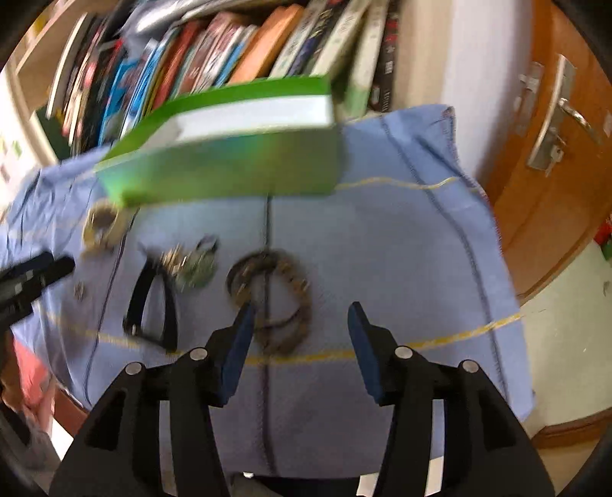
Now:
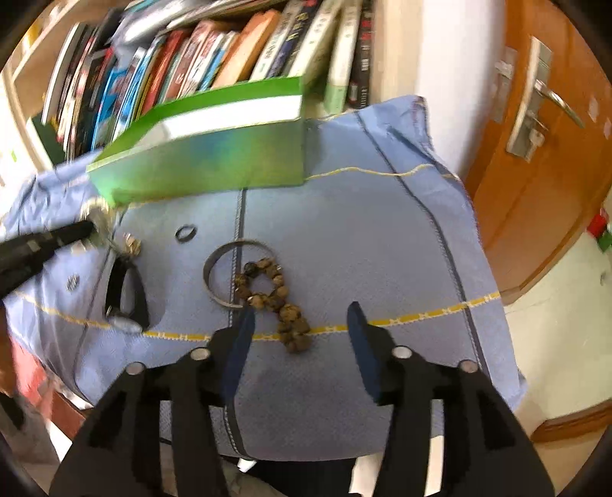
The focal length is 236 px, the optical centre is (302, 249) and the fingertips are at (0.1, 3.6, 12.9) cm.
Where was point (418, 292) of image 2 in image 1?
[448, 315]
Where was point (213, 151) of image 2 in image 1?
[234, 154]
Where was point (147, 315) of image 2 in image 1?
[177, 339]
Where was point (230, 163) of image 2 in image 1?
[253, 168]
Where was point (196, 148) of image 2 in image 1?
[215, 151]
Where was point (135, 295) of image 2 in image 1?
[166, 316]
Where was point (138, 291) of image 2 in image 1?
[168, 311]
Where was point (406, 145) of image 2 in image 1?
[432, 155]
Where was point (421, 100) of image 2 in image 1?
[450, 110]
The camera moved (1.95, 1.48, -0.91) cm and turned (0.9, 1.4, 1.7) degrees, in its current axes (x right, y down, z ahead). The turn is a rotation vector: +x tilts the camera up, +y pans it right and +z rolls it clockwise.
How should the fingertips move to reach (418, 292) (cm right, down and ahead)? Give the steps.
Same point in image 1: (448, 315)
Lens distortion: too large to triangulate
Estimated depth ≈ 14.6 cm
Right of the camera ≈ 7.9 cm
Down from the camera ≈ 3.0 cm
Offset = (right, down, depth) - fingertips = (7.9, 3.0, 14.6) - (0.1, 3.6, 12.9) = (7.8, -0.6, 1.7) cm
Would the fingertips close on that exact spot? no
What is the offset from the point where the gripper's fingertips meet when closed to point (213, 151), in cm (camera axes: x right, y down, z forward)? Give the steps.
Same point in image 1: (234, 154)
Lens distortion: too large to triangulate
Estimated depth ≈ 19.3 cm
Right of the camera ≈ -8.2 cm
Down from the camera ≈ -9.0 cm
Offset = (right, down, depth) - fingertips = (-8.2, -9.0, 19.3) - (0.1, 3.6, 12.9) = (-8.3, -12.6, 6.4) cm
Would the fingertips close on that exact spot? no
